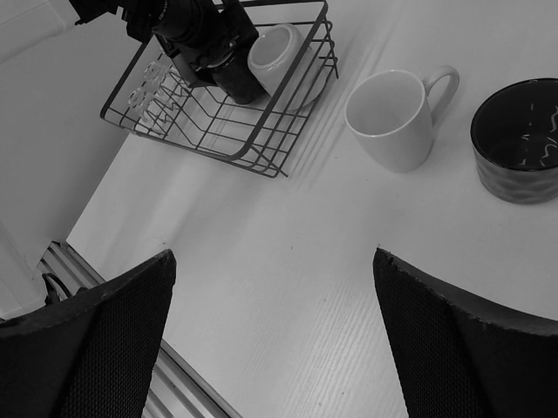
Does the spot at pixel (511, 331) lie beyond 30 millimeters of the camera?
yes
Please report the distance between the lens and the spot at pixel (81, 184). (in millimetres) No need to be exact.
796 millimeters
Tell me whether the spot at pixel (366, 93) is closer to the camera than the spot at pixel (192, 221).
yes
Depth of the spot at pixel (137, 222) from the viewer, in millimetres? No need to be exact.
641 millimeters
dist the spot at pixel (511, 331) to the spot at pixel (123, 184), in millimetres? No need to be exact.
752 millimeters
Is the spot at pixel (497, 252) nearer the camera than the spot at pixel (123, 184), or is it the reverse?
the spot at pixel (497, 252)
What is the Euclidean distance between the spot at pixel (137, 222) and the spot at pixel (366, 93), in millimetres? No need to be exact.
477 millimeters
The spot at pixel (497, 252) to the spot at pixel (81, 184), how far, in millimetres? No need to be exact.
830 millimeters
